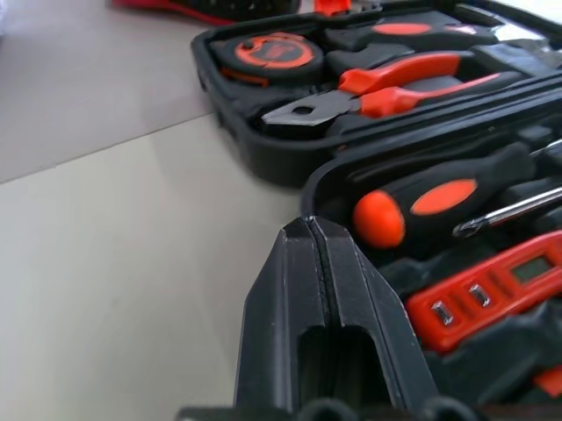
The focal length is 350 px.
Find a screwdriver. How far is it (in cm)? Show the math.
Location: (424, 203)
Edge pixels: (433, 167), (456, 225)
Size in pixels = sqrt((456 - 433)**2 + (225 - 167)**2) = 62 px
True size ~ 2.4 cm
Depth = focal length * true size / size in pixels = 350 * 2.4 / 62 = 13.5 cm
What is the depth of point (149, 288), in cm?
13.1
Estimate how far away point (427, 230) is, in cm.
12.6
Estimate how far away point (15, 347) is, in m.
0.116
